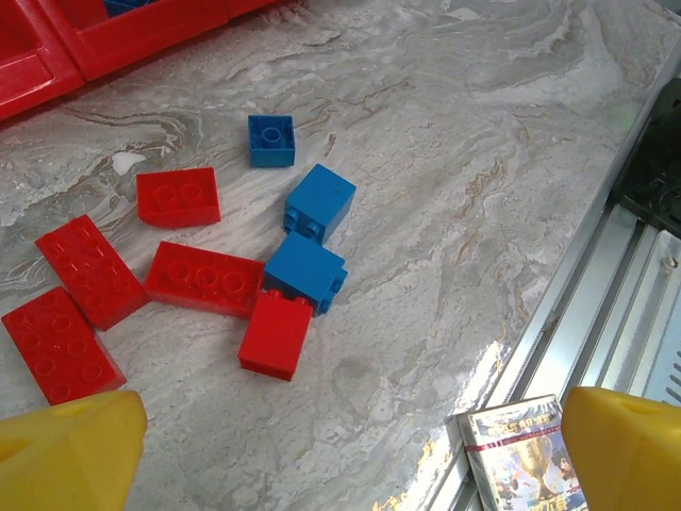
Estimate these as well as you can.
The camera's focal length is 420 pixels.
From the fingertips, the distance to the small printed card seen at [522, 452] comes to 0.188 meters.
